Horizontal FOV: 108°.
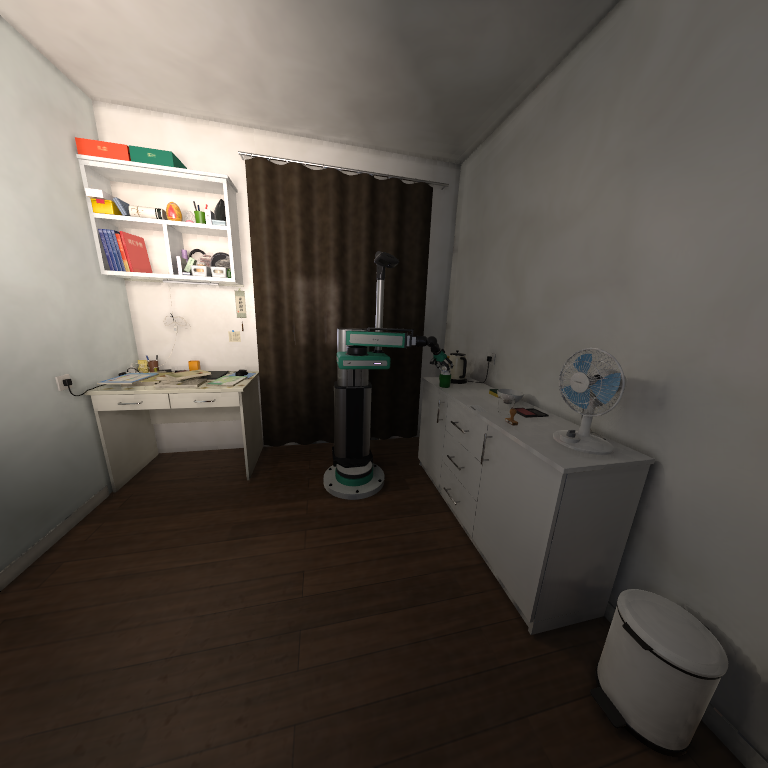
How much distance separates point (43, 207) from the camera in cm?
150.5

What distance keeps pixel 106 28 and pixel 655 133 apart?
8.326ft

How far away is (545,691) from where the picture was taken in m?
0.997

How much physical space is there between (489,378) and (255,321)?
78.76 inches

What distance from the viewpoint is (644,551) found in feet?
3.626

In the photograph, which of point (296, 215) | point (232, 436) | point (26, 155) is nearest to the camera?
point (26, 155)

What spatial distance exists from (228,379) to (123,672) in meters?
1.560

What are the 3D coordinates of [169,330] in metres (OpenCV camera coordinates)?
(-1.762, -0.439, 2.271)

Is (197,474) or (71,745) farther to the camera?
(197,474)

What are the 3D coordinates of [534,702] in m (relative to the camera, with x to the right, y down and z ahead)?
(0.526, 1.114, 0.967)

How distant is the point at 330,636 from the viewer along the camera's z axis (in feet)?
3.738

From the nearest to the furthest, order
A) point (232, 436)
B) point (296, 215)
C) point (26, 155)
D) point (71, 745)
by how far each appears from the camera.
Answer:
point (71, 745)
point (26, 155)
point (296, 215)
point (232, 436)

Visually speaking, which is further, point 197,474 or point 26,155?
point 197,474

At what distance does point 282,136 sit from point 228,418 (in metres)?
2.329

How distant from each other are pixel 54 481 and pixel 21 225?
134.7 cm

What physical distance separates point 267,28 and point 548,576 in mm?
2764

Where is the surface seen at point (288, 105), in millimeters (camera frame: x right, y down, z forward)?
(-629, -1835, 1822)

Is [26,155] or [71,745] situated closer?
[71,745]

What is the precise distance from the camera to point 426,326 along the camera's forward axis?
2.750 m

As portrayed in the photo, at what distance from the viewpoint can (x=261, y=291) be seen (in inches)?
89.10

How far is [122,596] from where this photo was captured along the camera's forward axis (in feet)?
4.142

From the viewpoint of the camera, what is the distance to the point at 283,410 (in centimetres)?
256.4

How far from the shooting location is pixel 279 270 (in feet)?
7.503
